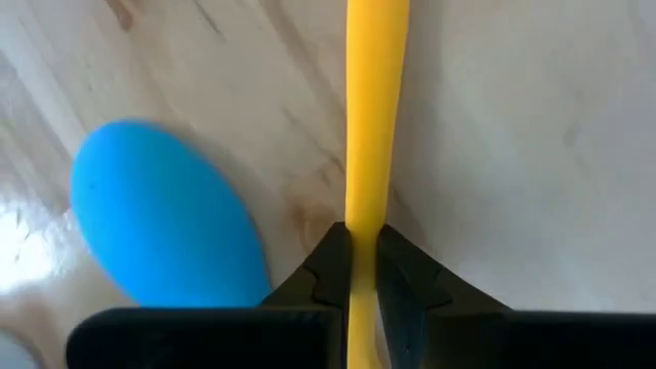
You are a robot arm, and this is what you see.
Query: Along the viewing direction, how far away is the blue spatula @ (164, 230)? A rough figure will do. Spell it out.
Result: Ten centimetres
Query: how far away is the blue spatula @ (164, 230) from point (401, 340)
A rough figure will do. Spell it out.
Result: Seven centimetres
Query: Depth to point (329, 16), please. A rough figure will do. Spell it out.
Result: Ten centimetres
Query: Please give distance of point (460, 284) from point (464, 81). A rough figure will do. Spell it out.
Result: Six centimetres
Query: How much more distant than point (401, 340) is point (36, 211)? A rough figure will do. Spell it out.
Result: Four centimetres
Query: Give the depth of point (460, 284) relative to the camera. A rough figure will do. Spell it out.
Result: Seven centimetres
